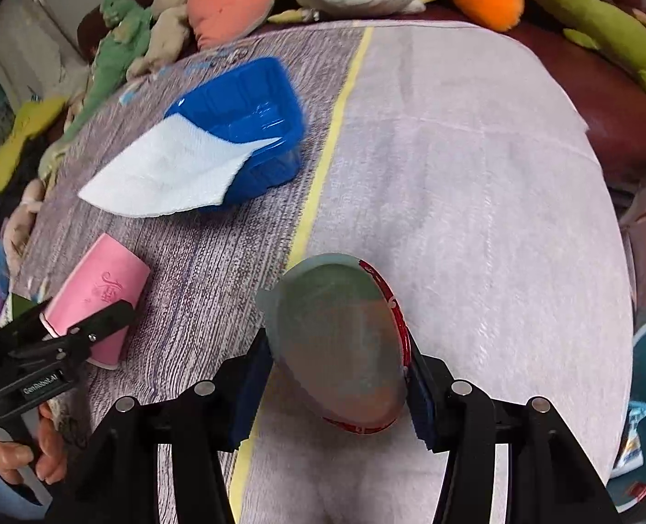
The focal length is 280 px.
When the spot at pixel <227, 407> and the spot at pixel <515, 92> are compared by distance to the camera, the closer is the spot at pixel <227, 407>.
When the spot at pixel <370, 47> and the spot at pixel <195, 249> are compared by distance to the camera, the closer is the spot at pixel <195, 249>.
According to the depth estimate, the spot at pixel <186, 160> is 201 millimeters from the camera.
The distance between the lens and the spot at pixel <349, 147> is 213 millimeters.
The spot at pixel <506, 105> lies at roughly 196 millimeters from the camera.
